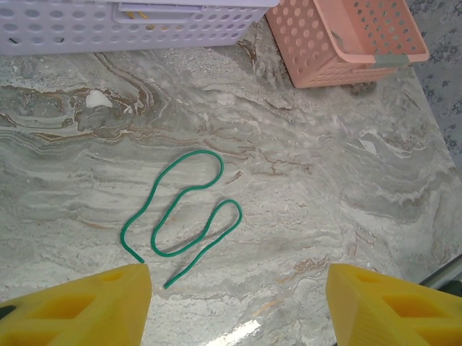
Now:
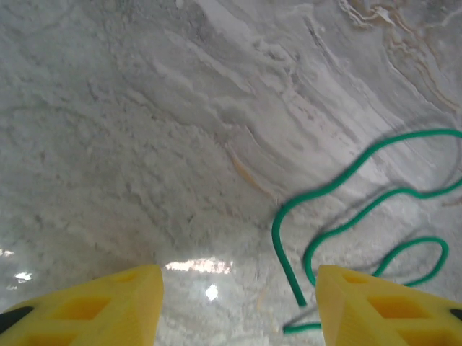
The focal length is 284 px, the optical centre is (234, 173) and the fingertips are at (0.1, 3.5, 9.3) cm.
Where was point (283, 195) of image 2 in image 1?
[120, 224]
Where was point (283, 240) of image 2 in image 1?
[133, 243]
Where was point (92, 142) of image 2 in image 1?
[16, 246]
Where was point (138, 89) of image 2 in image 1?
[26, 218]
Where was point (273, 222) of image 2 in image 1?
[120, 238]
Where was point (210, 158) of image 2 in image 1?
[73, 227]
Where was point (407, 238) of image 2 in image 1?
[214, 209]
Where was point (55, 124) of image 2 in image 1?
out of view
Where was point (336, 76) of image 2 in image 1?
[115, 165]
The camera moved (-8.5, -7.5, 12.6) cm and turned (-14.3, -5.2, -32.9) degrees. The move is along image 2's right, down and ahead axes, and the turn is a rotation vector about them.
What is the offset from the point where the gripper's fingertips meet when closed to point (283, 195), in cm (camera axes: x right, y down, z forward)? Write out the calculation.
Match in image 1: (120, 224)
Lens distortion: small
Corrected for the turn = (120, 224) rotated by (14.3, 5.2, 32.9) degrees = (157, 94)
Shift in x = 157 - 283 = -126 px
Pixels from centre = 157 - 234 = -77 px
Depth = (focal length * move right - pixels from centre * move ahead) / shift = (284 * (-8.5) - (-77) * 12.6) / (-126) = (-2414 - (-970.2)) / (-126) = -1443.8 / (-126) = 11.5 cm
Right of the camera = (x - centre x) * depth / focal length = (283 - 234) * 11.5 / 284 = 2.0 cm
Down from the camera = (y - centre y) * depth / focal length = (195 - 173) * 11.5 / 284 = 0.9 cm
Offset = (right, down, depth) - fingertips = (2.0, 0.9, 11.5) - (0.1, 3.5, 9.3) = (1.9, -2.6, 2.2) cm
Would the fingertips close on that exact spot? no
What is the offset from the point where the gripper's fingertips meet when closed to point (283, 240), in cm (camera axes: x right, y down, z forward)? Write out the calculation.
Match in image 1: (133, 243)
Lens distortion: small
Corrected for the turn = (133, 243) rotated by (14.3, 5.2, 32.9) degrees = (159, 117)
Shift in x = 159 - 283 = -124 px
Pixels from centre = 159 - 234 = -75 px
Depth = (focal length * move right - pixels from centre * move ahead) / shift = (284 * (-8.5) - (-75) * 12.6) / (-124) = (-2414 - (-945)) / (-124) = -1469 / (-124) = 11.8 cm
Right of the camera = (x - centre x) * depth / focal length = (283 - 234) * 11.8 / 284 = 2.0 cm
Down from the camera = (y - centre y) * depth / focal length = (240 - 173) * 11.8 / 284 = 2.8 cm
Offset = (right, down, depth) - fingertips = (2.0, 2.8, 11.8) - (0.1, 3.5, 9.3) = (1.9, -0.7, 2.5) cm
Would the fingertips close on that exact spot? no
